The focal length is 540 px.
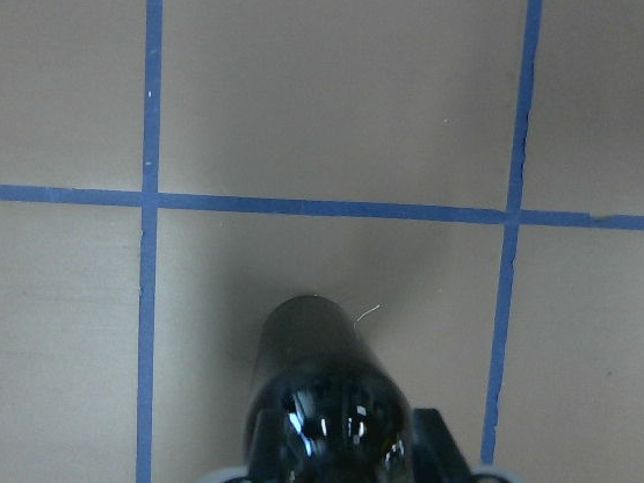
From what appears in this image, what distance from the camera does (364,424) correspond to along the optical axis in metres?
0.19

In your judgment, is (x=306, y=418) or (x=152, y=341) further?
(x=152, y=341)

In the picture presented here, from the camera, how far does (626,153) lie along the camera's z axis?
14.49 inches

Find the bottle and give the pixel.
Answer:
(322, 399)

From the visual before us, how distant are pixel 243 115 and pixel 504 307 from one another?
0.22 metres

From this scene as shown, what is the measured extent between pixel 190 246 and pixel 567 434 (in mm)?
298

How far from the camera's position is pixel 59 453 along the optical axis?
35.9cm

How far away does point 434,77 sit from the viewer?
1.153 ft

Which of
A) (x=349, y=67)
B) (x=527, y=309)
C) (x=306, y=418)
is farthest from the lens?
(x=527, y=309)

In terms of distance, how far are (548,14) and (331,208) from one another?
0.619 feet

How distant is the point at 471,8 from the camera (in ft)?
1.14

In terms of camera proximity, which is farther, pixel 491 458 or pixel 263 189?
pixel 491 458

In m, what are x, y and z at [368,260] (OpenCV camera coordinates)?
(0.031, 0.013, 0.361)

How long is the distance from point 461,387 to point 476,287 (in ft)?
0.23

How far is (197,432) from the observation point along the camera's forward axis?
0.36 m

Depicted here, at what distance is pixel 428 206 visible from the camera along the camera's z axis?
361 mm

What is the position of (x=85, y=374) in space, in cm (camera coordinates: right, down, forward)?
(-15.8, 8.9, 35.4)

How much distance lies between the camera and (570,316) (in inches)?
14.88
